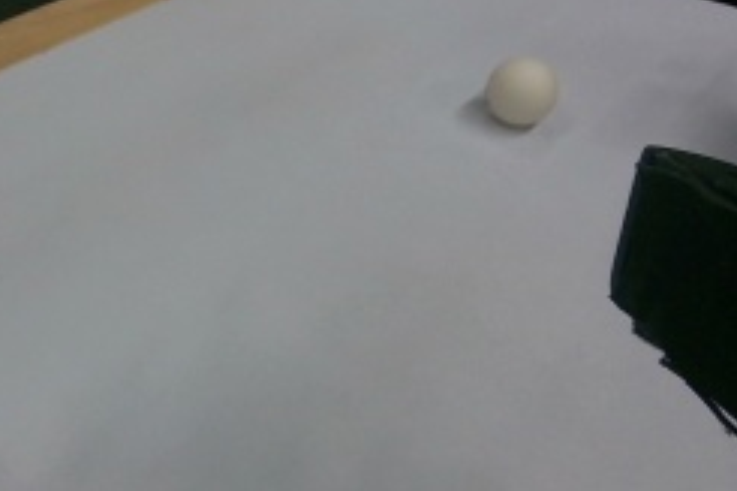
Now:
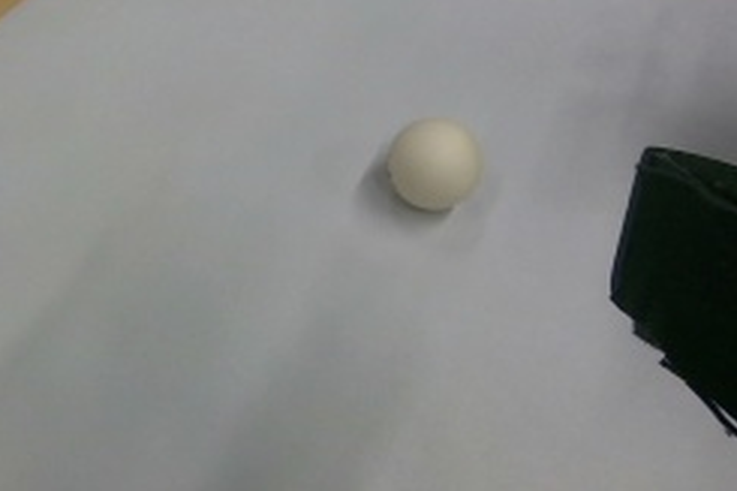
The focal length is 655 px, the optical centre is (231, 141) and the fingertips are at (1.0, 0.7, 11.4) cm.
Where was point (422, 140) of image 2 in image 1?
[514, 71]
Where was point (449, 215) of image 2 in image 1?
[530, 132]
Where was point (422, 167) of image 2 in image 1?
[511, 90]
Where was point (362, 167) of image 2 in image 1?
[465, 96]
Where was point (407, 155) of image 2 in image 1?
[501, 81]
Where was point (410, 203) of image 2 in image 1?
[499, 119]
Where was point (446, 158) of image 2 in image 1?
[530, 84]
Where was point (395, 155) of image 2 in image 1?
[492, 81]
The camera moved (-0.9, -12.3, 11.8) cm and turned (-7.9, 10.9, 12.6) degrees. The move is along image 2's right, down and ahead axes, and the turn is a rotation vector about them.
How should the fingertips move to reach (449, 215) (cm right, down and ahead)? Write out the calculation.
In image 1: (530, 132)
Lens distortion: small
Corrected for the turn = (530, 132) rotated by (7.9, -10.9, -12.6) degrees = (376, -4)
Shift in y = -4 - 215 = -219 px
Pixels from centre = -4 - 141 = -145 px
Depth = (focal length * move down - pixels from centre * move ahead) / shift = (655 * (-12.3) - (-145) * 11.8) / (-219) = (-8056.5 - (-1711)) / (-219) = -6345.5 / (-219) = 29.0 cm
Right of the camera = (x - centre x) * depth / focal length = (449 - 231) * 29.0 / 655 = 9.7 cm
Down from the camera = (y - centre y) * depth / focal length = (215 - 141) * 29.0 / 655 = 3.3 cm
From the fingertips = (right, down, depth) - fingertips = (9.7, 3.3, 29.0) - (1.0, 0.7, 11.4) = (8.7, 2.6, 17.6) cm
Between the fingers? no
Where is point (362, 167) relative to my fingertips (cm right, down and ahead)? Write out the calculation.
In image 1: (465, 96)
Lens distortion: small
Corrected for the turn = (465, 96) rotated by (7.9, -10.9, -12.6) degrees = (312, -27)
Shift in y = -27 - 167 = -194 px
Pixels from centre = -27 - 141 = -168 px
Depth = (focal length * move down - pixels from centre * move ahead) / shift = (655 * (-12.3) - (-168) * 11.8) / (-194) = (-8056.5 - (-1982.4)) / (-194) = -6074.1 / (-194) = 31.3 cm
Right of the camera = (x - centre x) * depth / focal length = (362 - 231) * 31.3 / 655 = 6.3 cm
Down from the camera = (y - centre y) * depth / focal length = (167 - 141) * 31.3 / 655 = 1.2 cm
From the fingertips = (right, down, depth) - fingertips = (6.3, 1.2, 31.3) - (1.0, 0.7, 11.4) = (5.3, 0.5, 19.9) cm
Between the fingers? no
